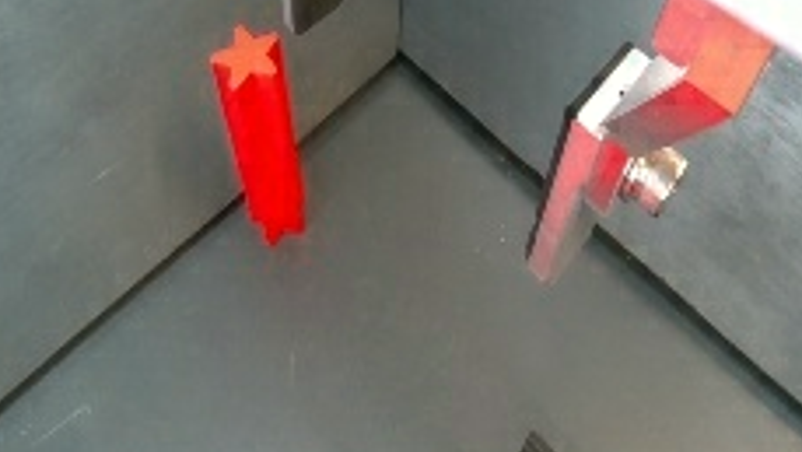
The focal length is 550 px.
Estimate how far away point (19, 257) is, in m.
0.291
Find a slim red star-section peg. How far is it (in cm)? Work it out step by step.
Location: (250, 75)
Opposite edges: (234, 139), (293, 130)
Span in pixels = sqrt((293 - 234)^2 + (139 - 130)^2) = 60 px
Actual span ≈ 3.1 cm
Distance from the camera = focal length * actual span / span in pixels = 550 * 3.1 / 60 = 28.4 cm
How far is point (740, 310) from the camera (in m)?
0.296
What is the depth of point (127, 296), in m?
0.327
